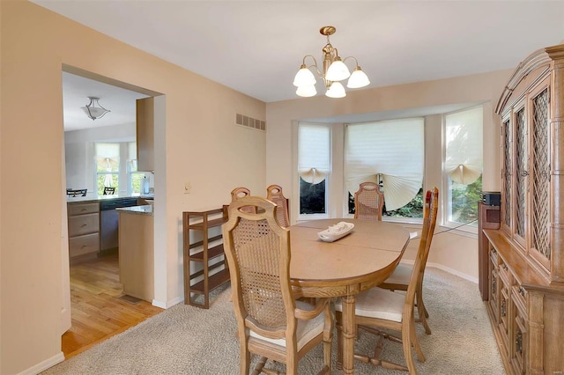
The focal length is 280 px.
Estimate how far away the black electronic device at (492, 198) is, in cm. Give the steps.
Endpoints: (481, 198), (500, 198)
True span ≈ 18.4 cm
Apparent span = 500 - 481 = 19 px
Depth = focal length × true span / apparent span = 280 × 18.4 / 19 = 271.2 cm
